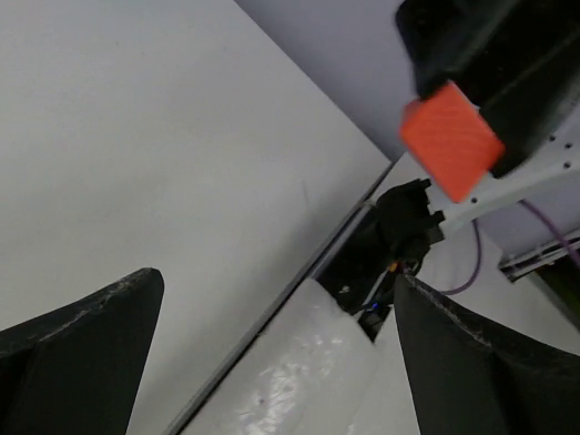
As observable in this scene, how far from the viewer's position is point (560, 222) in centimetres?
74.0

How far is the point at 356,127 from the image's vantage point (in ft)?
2.66

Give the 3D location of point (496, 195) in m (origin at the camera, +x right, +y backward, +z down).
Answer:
(0.230, -0.482, -0.024)

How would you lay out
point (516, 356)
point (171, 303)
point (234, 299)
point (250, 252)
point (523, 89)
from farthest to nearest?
point (250, 252), point (234, 299), point (171, 303), point (523, 89), point (516, 356)

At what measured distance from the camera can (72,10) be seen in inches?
23.27

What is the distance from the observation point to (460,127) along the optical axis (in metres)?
0.14

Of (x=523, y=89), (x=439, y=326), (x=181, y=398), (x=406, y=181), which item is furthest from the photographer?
(x=406, y=181)

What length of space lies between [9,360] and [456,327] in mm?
86

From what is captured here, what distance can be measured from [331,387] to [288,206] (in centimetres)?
24.8

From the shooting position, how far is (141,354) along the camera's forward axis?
133 millimetres

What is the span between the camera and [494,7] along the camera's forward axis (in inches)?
5.55

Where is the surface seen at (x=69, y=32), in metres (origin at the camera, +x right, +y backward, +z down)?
(-0.285, -0.568, -0.238)

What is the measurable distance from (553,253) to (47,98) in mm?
829

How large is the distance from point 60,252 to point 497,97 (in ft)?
1.34

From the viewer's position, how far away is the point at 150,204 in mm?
504

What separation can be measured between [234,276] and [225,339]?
76 mm

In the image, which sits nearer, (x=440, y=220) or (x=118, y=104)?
(x=440, y=220)

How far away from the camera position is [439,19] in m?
0.17

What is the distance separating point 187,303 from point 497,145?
0.39 metres

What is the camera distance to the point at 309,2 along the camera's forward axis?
2.561 feet

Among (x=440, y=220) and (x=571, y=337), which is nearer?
(x=440, y=220)

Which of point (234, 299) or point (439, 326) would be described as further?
point (234, 299)

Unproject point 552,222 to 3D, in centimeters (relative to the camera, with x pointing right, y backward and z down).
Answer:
(45.6, -74.7, 0.9)
